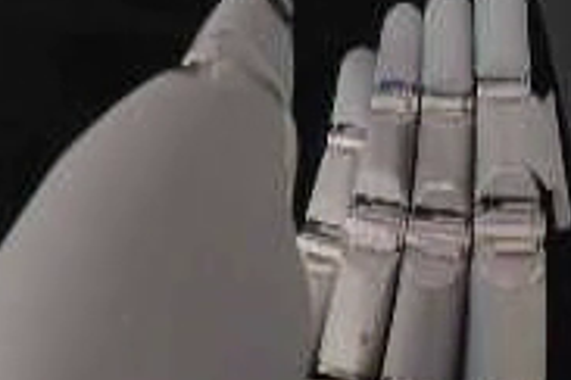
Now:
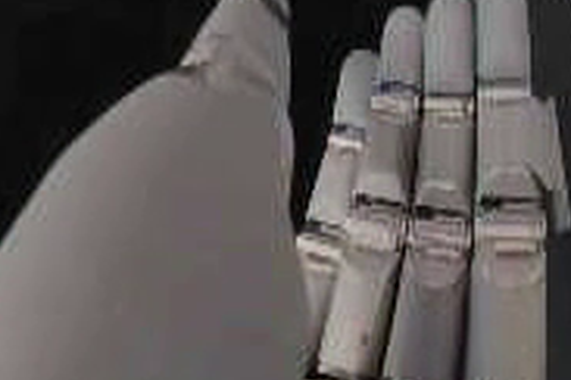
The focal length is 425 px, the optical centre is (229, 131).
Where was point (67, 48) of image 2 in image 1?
[103, 64]
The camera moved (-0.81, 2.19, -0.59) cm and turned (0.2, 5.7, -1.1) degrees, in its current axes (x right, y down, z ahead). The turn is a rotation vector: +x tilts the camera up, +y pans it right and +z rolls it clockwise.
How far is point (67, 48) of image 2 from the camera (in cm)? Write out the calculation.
Same point in image 1: (103, 64)
Lens distortion: too large to triangulate
Estimated depth ≈ 77.7 cm
